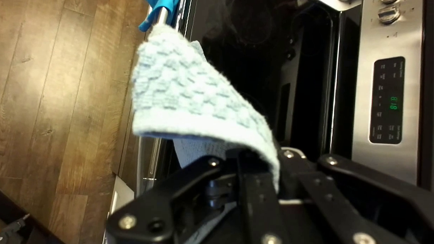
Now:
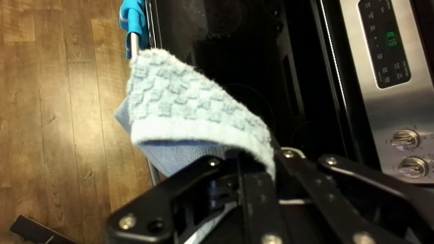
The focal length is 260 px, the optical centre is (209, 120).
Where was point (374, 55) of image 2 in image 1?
[374, 111]
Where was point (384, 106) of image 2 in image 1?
[369, 158]
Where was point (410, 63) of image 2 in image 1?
[404, 128]
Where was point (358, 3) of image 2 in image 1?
[375, 62]
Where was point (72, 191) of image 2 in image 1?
[22, 143]
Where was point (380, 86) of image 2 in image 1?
[370, 140]
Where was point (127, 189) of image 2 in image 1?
[84, 159]
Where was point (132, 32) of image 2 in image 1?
[164, 7]
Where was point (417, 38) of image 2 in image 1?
[416, 110]
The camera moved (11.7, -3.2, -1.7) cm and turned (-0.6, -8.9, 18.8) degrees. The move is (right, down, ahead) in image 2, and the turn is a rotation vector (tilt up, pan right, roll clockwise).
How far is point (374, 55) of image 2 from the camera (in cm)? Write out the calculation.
In image 1: (374, 111)
Lens distortion: small
Corrected for the turn = (374, 111) rotated by (0.6, 8.9, -18.8) degrees = (423, 41)
Parallax in x = 423 − 374 = 49 px
Pixels from centre = 423 − 209 = 214 px
Depth = (focal length × move right − pixels from centre × move ahead) / parallax = (260 × 11.7 − 214 × (-1.7)) / 49 = (3042 − (-363.8)) / 49 = 3405.8 / 49 = 69.5 cm
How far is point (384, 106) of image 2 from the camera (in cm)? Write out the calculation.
In image 1: (369, 158)
Lens distortion: small
Corrected for the turn = (369, 158) rotated by (0.6, 8.9, -18.8) degrees = (434, 93)
Parallax in x = 434 − 384 = 50 px
Pixels from centre = 434 − 209 = 225 px
Depth = (focal length × move right − pixels from centre × move ahead) / parallax = (260 × 11.7 − 225 × (-1.7)) / 50 = (3042 − (-382.5)) / 50 = 3424.5 / 50 = 68.5 cm
